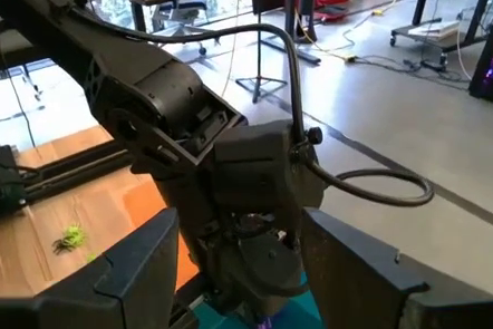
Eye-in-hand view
Along the tool axis, the teal bin at pixel 298,327 sits beyond the tool tip by 212 mm.
The up/down move of the end effector in its own frame that lines it up with the teal bin at pixel 298,327 is 257 mm down.
Relative to my fingers, the teal bin at pixel 298,327 is on my right.
